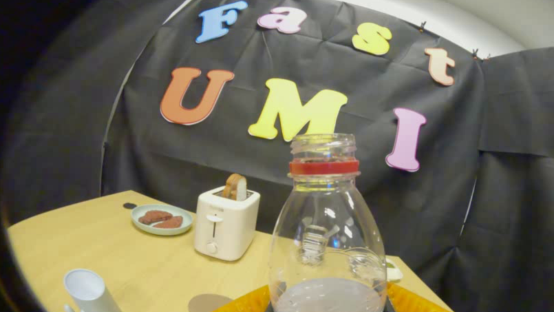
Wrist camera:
<question>Is the wooden table located at (157, 267) nearer the camera than the round brown coaster located at (204, 304), or is it the reverse?</question>
<answer>round brown coaster</answer>
<question>Is the white toaster located at (226, 222) nearer the camera than the point at (374, 238), or is it the reverse?</question>
<answer>point at (374, 238)</answer>
<question>Is the pale green plate located at (162, 220) nearer the camera than the point at (345, 264), or is it the reverse?</question>
<answer>point at (345, 264)</answer>
